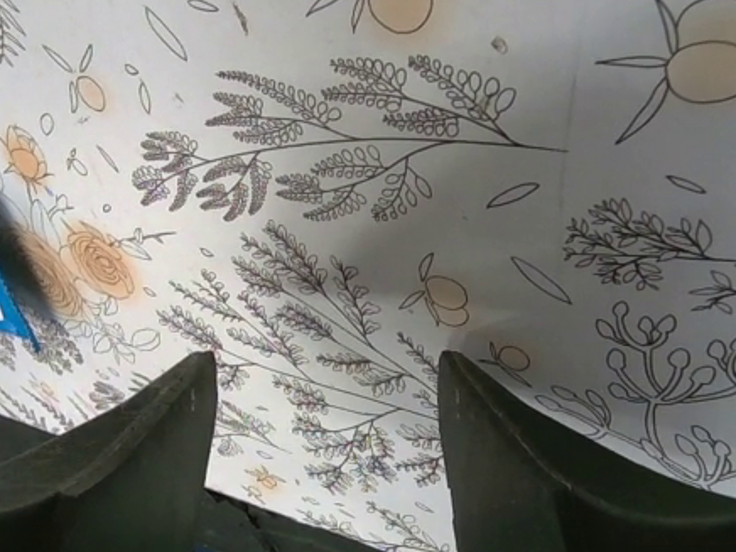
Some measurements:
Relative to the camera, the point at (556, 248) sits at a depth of 12.2 cm.
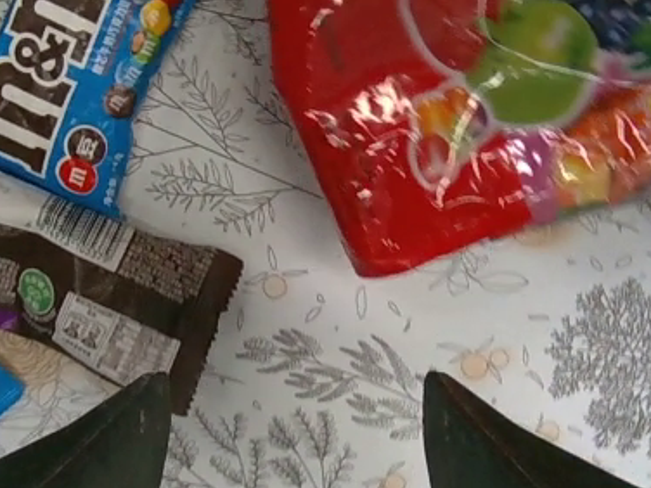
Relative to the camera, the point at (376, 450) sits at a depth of 27.8 cm.
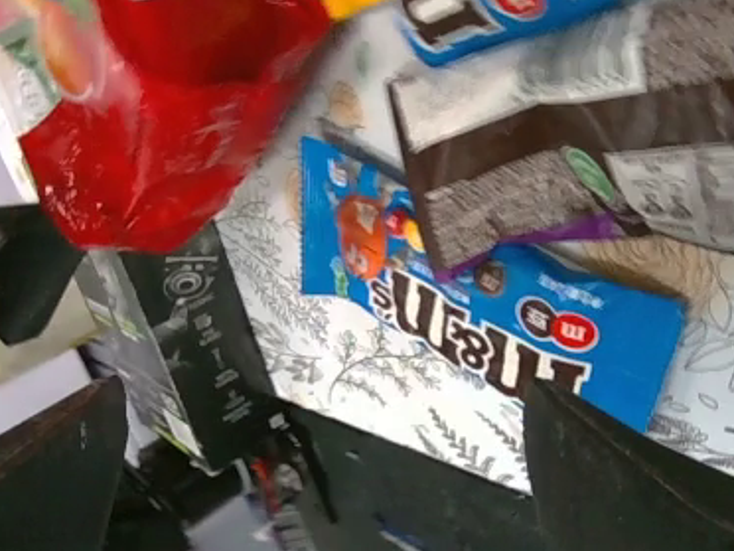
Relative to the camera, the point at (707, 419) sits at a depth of 21.3 cm.
